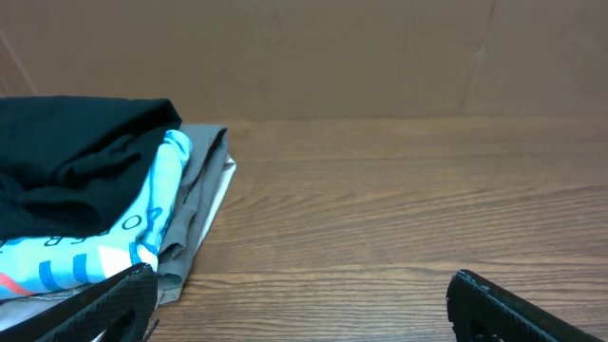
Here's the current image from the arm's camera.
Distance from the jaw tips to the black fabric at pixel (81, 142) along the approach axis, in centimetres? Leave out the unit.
18.3

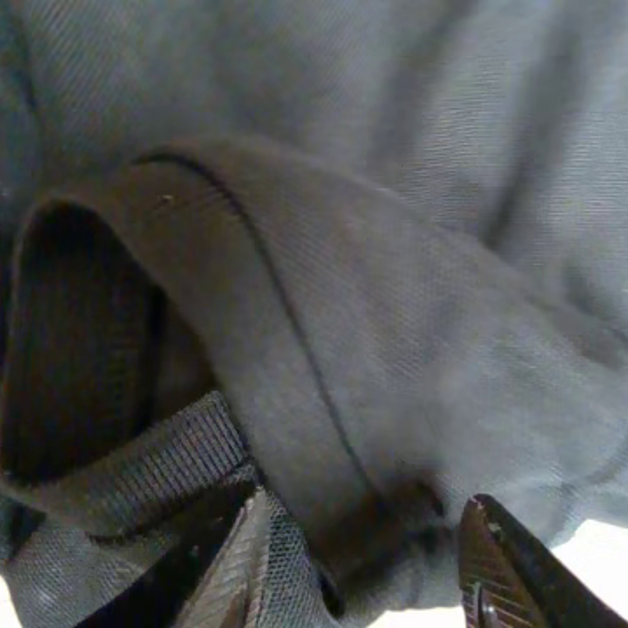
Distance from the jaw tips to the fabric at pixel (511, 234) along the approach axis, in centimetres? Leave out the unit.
5.5

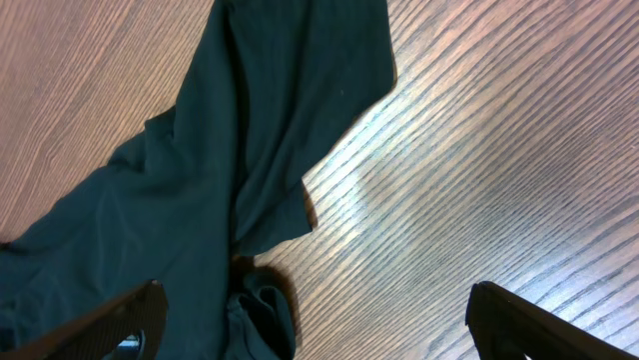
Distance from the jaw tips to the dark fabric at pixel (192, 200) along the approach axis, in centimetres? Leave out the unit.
16.7

